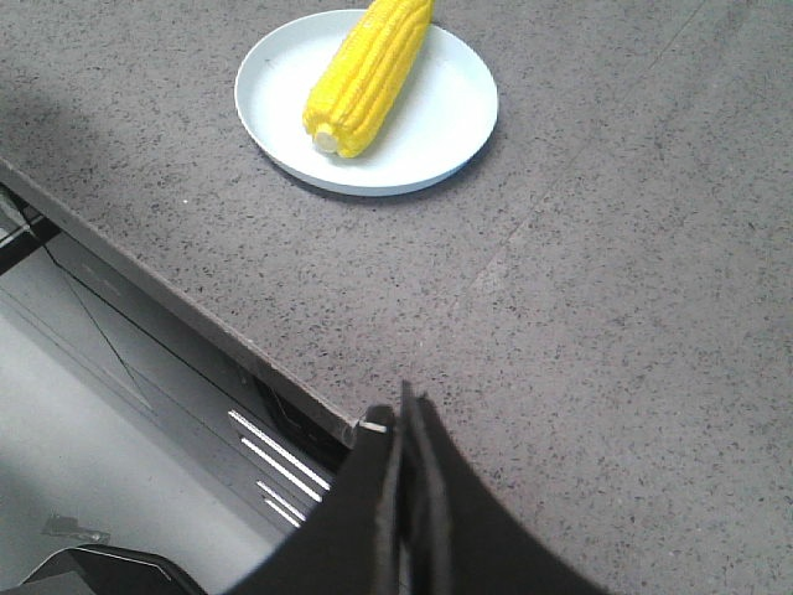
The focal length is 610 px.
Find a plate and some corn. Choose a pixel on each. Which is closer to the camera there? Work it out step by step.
Plate: at (439, 123), depth ≈ 44.0 cm
Corn: at (348, 105), depth ≈ 38.1 cm
Depths: 38.1 < 44.0
Closer to the camera: corn
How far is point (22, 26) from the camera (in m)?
0.465
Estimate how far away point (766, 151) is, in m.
0.457
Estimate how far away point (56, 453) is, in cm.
106.2
